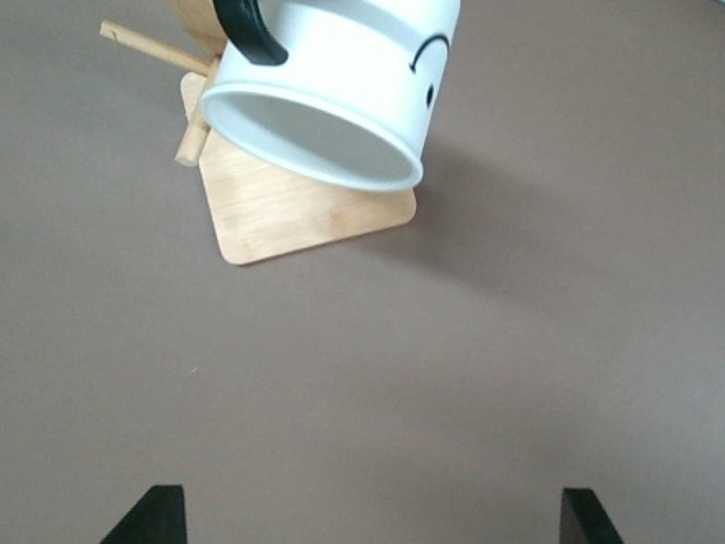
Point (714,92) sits fifty-one centimetres from the camera.
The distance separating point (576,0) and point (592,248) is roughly twenty-one centimetres.
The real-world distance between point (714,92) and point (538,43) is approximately fifteen centimetres.
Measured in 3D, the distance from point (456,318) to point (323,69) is thirty-two centimetres.
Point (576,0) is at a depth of fifty-two centimetres.
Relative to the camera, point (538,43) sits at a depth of fifty-two centimetres.
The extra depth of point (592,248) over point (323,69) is twenty-eight centimetres.
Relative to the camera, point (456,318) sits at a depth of fifty-one centimetres.
